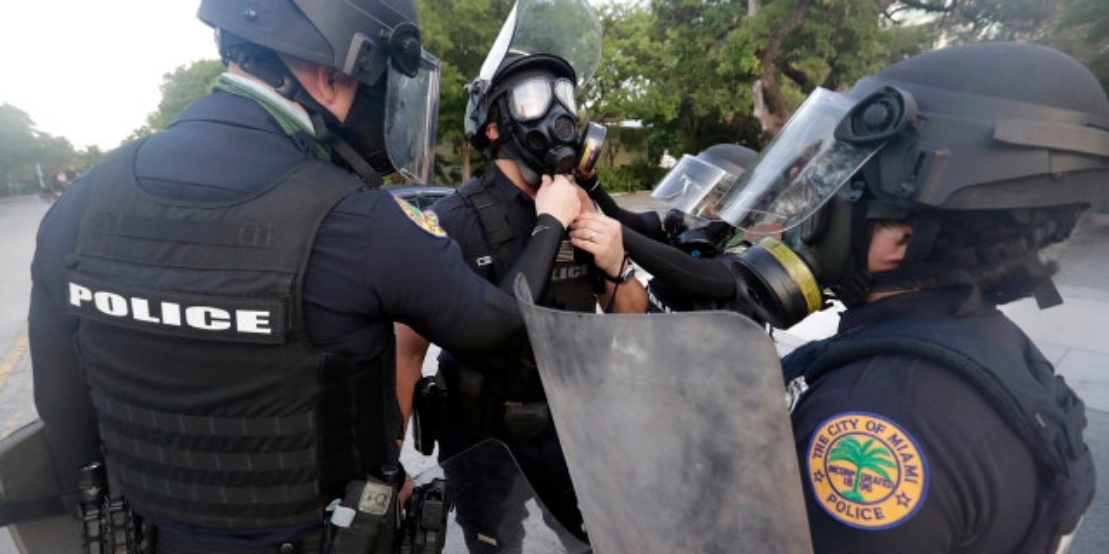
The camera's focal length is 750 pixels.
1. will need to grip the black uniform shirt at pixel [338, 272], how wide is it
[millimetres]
455 millimetres
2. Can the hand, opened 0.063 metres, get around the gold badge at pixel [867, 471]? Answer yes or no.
No
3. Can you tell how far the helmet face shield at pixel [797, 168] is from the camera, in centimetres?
Estimated at 84.0 centimetres.
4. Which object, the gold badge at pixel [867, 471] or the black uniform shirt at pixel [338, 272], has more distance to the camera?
The more distant is the black uniform shirt.
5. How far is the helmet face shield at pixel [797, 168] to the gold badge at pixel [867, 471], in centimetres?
~37.2 centimetres
